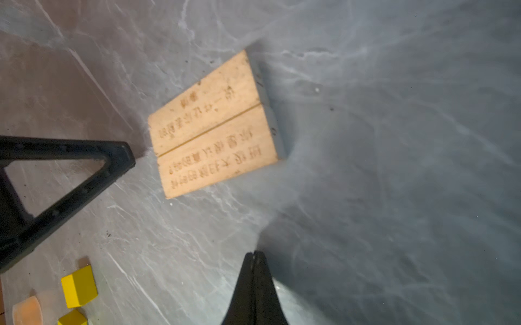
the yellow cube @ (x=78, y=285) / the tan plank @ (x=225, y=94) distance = 23 centimeters
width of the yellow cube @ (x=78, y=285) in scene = 3 centimeters
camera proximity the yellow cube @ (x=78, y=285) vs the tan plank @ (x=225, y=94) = the tan plank
